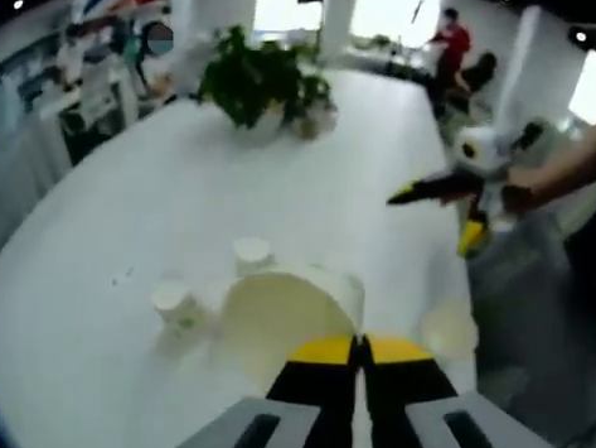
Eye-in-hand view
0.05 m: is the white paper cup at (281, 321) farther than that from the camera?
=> Yes.
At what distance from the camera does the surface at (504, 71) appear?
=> 3.242 m.
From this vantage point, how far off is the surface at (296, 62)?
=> 0.637 m.
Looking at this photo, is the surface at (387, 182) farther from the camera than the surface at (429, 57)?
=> No.
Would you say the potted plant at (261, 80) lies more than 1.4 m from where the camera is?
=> No.
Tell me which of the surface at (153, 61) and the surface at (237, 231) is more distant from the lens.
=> The surface at (153, 61).
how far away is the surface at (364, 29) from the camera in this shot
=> 3.868 m.
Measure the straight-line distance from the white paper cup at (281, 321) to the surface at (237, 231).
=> 0.395 m.
